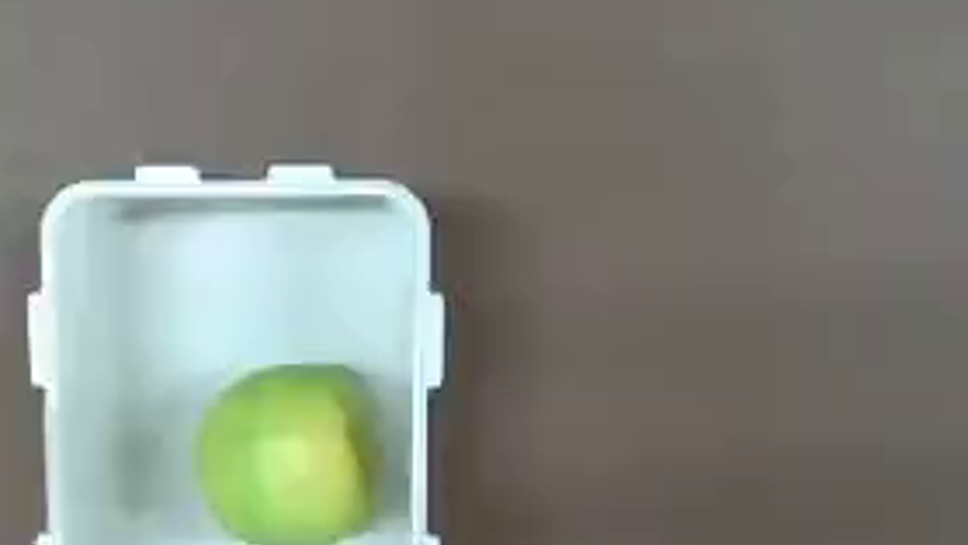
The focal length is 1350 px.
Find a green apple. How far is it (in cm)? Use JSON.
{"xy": [286, 466], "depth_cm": 56.2}
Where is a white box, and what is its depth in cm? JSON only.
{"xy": [185, 279], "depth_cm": 62.3}
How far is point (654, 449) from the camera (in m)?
0.631
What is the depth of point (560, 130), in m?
0.613
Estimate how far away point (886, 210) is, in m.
0.613
